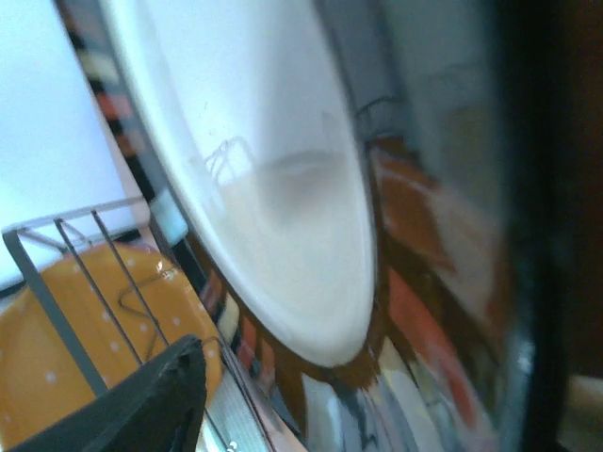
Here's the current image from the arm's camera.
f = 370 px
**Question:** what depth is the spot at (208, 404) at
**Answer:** Maybe 14.2 in.

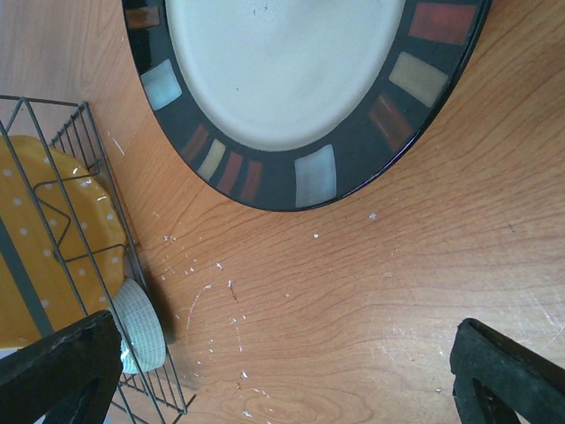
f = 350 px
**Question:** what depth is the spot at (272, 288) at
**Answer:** Maybe 10.2 in.

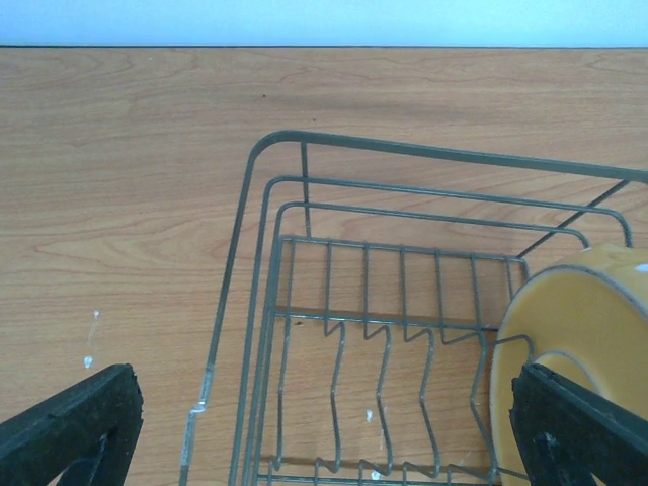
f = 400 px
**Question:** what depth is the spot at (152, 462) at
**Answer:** Maybe 10.5 in.

